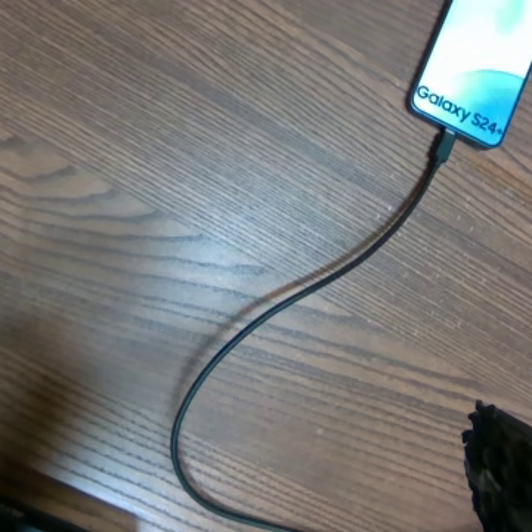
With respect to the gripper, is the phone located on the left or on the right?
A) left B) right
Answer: B) right
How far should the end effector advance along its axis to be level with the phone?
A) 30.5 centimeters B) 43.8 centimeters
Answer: A) 30.5 centimeters
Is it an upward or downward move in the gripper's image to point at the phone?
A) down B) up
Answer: B) up
